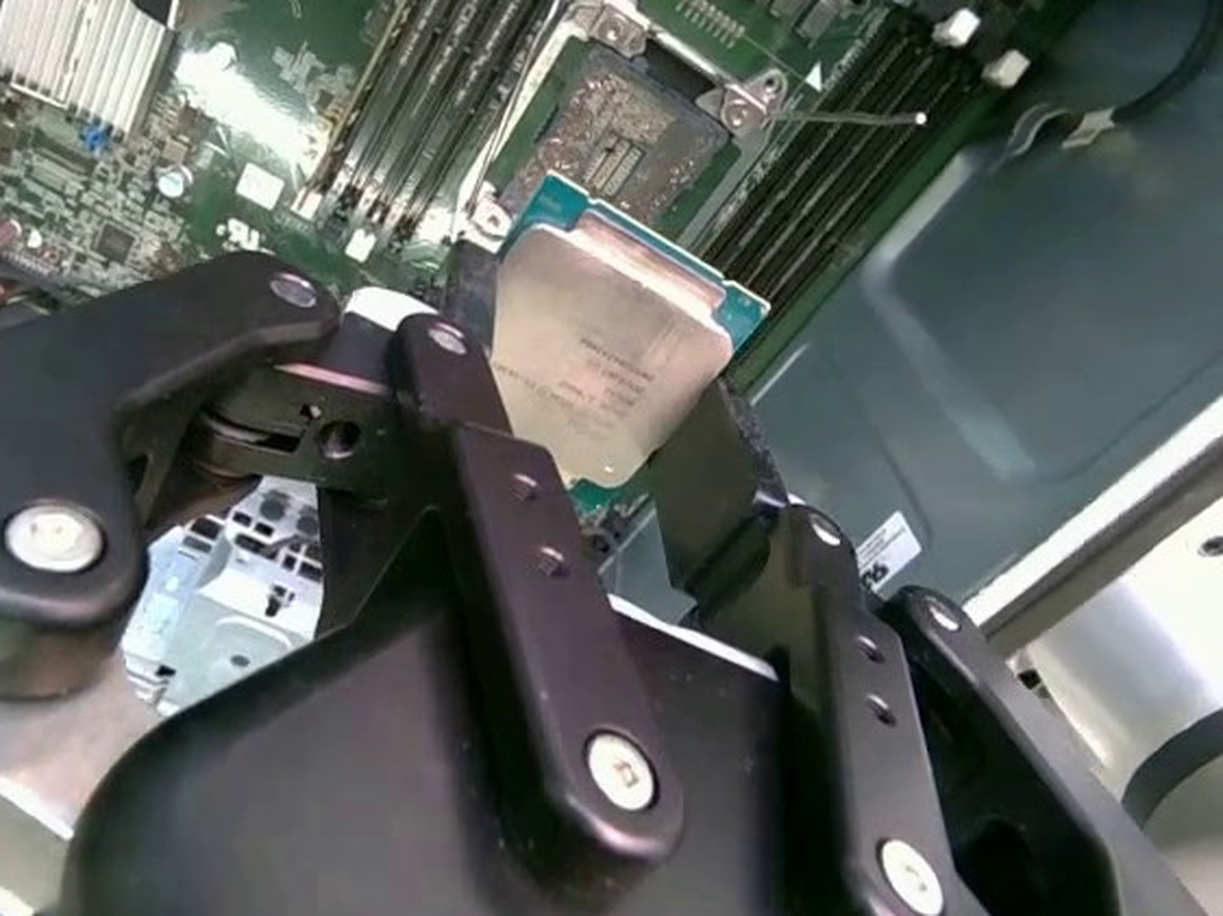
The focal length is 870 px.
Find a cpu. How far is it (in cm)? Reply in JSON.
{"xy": [603, 344], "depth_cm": 14.6}
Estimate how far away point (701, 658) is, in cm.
8.9
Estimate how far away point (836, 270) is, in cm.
29.6
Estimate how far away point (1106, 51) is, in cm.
23.6
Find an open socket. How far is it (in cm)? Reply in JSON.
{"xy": [640, 116], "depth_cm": 26.9}
